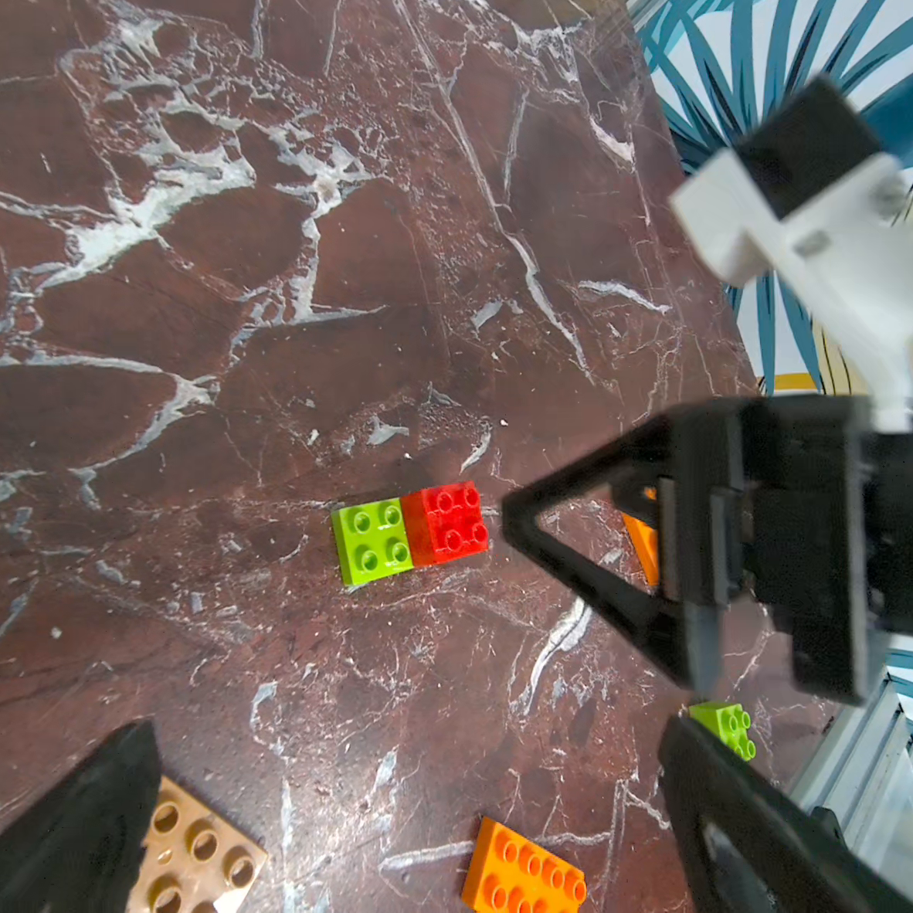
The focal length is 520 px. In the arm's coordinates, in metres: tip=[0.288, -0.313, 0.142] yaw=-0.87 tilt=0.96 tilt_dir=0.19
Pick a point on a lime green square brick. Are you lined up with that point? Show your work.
Lime green square brick: at (365, 524)
Where the gripper would land if lowered straight down: (212, 690)
Error right in the picture ≈ 0.056 m
Error up in the picture ≈ 0.062 m
Picture right, in the arm's axes = (cos(yaw), sin(yaw)) = (cos(-0.87), sin(-0.87)) = (0.645, -0.764)
Picture up, in the arm's axes = (-sin(yaw), cos(yaw)) = (0.764, 0.645)
Move = error right × picture right + error up × picture up = 0.056 × (0.645, -0.764) + 0.062 × (0.764, 0.645) = (0.083, -0.003) m
Goal = tip + move = (0.288, -0.313) + (0.083, -0.003) = (0.371, -0.316) m
Distance to move = √(0.083² + (-0.003)²) = 0.083 m
Lined up (within 0.02 m)? 0.083 ≥ 0.02, so no
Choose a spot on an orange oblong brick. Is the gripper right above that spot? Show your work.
Orange oblong brick: at (520, 879)
Where the gripper would land if lowered straight down: (212, 690)
Error right in the picture ≈ 0.142 m
Error up in the picture ≈ -0.081 m
Picture right, in the arm's axes = (cos(yaw), sin(yaw)) = (cos(-0.87), sin(-0.87)) = (0.645, -0.764)
Picture up, in the arm's axes = (-sin(yaw), cos(yaw)) = (0.764, 0.645)
Move = error right × picture right + error up × picture up = 0.142 × (0.645, -0.764) + (-0.081) × (0.764, 0.645) = (0.030, -0.161) m
Goal = tip + move = (0.288, -0.313) + (0.030, -0.161) = (0.318, -0.474) m
Distance to move = √(0.030² + (-0.161)²) = 0.164 m
Lined up (within 0.02 m)? 0.164 ≥ 0.02, so no
